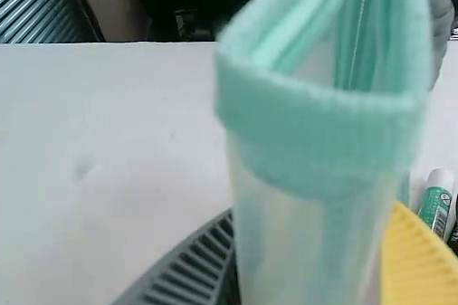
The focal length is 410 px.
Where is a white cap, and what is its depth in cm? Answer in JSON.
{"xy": [442, 177], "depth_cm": 30.1}
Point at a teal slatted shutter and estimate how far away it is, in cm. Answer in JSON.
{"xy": [40, 6], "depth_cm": 87.5}
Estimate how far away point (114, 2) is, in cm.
114.2
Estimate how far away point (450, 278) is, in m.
0.092
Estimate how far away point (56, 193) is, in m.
0.307
